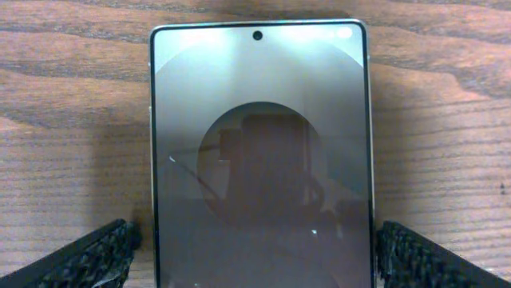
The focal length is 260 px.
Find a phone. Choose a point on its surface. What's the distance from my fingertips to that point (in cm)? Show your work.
Where the fingertips would meet: at (254, 236), depth ≈ 9.5 cm
Phone: at (261, 140), depth ≈ 9.2 cm
Forward = object depth - fingertip depth = 9.2 - 9.5 = -0.3 cm
Right of the fingertips ≈ 0.2 cm
Down from the fingertips ≈ -3.5 cm
Distance = √(forward² + right² + down²) = √((-0.3)² + 0.2² + (-3.5)²) = 3.5 cm
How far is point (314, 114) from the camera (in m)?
0.092
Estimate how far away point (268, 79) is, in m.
0.091
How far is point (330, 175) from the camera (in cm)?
9.2
